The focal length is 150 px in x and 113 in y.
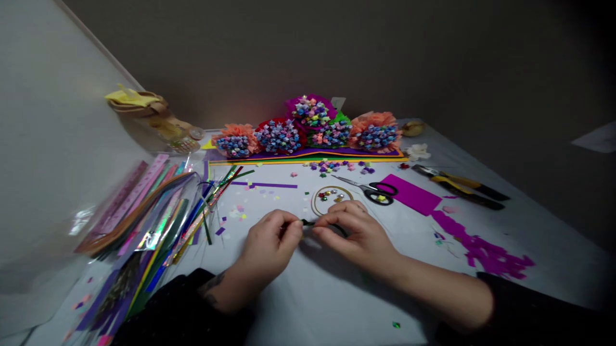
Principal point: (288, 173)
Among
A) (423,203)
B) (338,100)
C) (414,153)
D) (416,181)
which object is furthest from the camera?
(338,100)

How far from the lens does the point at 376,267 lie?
0.542 ft

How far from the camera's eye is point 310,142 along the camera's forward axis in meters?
0.381

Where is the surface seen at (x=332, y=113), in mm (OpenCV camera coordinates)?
(98, -178, 338)

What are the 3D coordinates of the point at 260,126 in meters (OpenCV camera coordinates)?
(-0.064, -0.145, 0.352)

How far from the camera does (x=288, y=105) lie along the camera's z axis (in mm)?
344

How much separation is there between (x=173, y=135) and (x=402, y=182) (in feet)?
1.831

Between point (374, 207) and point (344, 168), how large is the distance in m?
0.127

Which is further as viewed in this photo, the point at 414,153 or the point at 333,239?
the point at 414,153

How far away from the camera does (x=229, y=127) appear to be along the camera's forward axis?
34.8 centimetres

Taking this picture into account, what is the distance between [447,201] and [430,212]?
5.3 cm

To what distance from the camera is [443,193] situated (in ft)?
1.010

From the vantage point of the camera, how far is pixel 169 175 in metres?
0.349

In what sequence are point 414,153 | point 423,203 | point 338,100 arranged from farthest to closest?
point 338,100, point 414,153, point 423,203

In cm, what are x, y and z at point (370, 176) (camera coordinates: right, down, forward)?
(18.5, 1.2, 34.1)

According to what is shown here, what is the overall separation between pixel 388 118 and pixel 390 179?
0.185 meters

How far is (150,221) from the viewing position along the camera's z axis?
0.883 ft

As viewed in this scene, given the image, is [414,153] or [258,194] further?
[414,153]

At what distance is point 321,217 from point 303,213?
0.310 ft

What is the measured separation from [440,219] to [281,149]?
0.362 metres

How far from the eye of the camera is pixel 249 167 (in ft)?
1.242

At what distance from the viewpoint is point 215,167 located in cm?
38.5
